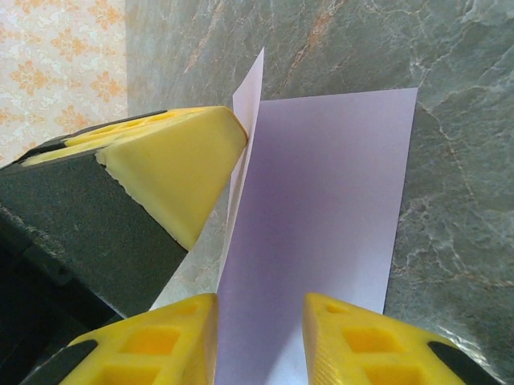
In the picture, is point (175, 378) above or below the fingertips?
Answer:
In the picture, point (175, 378) is below the fingertips.
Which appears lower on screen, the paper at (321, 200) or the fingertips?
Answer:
In the picture, the fingertips appear lower than the paper at (321, 200).
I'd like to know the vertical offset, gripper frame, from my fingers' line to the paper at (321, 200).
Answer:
You need 1.0 cm up.
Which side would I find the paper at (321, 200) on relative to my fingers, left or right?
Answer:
Right!
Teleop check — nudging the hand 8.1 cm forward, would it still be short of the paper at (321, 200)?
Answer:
no
